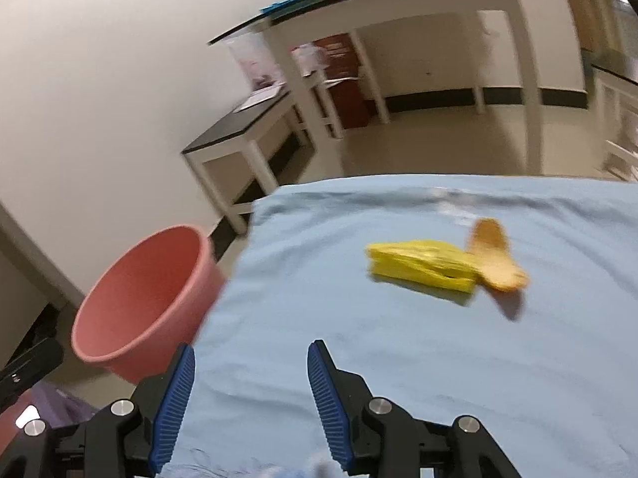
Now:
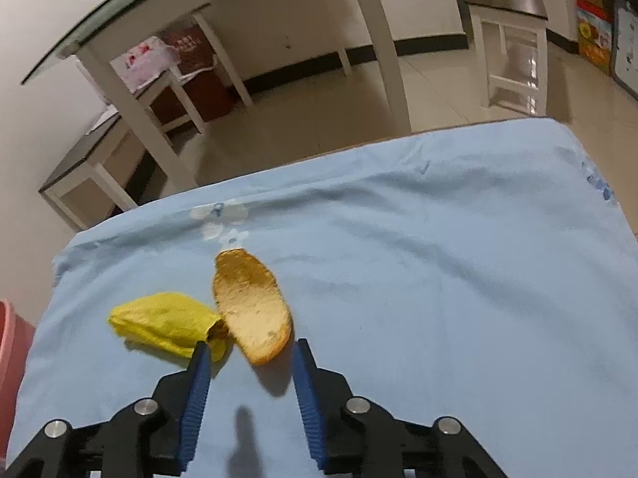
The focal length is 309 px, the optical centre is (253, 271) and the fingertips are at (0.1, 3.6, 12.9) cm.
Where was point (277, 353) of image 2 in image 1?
[518, 290]
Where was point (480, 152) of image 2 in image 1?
[614, 198]
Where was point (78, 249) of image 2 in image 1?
[298, 197]
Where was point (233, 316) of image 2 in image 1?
[482, 265]
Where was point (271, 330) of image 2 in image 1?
[517, 275]
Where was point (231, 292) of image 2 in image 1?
[481, 249]
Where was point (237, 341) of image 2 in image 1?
[485, 282]
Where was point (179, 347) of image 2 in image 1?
[447, 277]
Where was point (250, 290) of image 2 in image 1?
[491, 251]
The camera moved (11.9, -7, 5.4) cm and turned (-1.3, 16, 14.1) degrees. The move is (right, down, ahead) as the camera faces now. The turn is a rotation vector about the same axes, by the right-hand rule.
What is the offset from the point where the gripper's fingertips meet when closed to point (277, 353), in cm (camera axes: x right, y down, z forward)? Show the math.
Same point in image 1: (518, 290)
Lens distortion: too large to triangulate
Depth ≈ 14.4 cm
Right of the camera ≈ 1.1 cm
Down from the camera ≈ 4.0 cm
From the fingertips = (right, down, depth) − fingertips = (1.1, 4.0, 14.4) − (0.1, 3.6, 12.9) = (1.0, 0.4, 1.5) cm
Would the fingertips close on that exact spot? maybe
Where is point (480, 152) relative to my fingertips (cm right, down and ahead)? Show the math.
Same point in image 1: (614, 198)
Lens distortion: too large to triangulate
Depth ≈ 15.0 cm
Right of the camera ≈ 14.9 cm
Down from the camera ≈ -7.8 cm
From the fingertips = (right, down, depth) − fingertips = (14.9, -7.8, 15.0) − (0.1, 3.6, 12.9) = (14.8, -11.4, 2.1) cm
Would the fingertips close on that exact spot? no
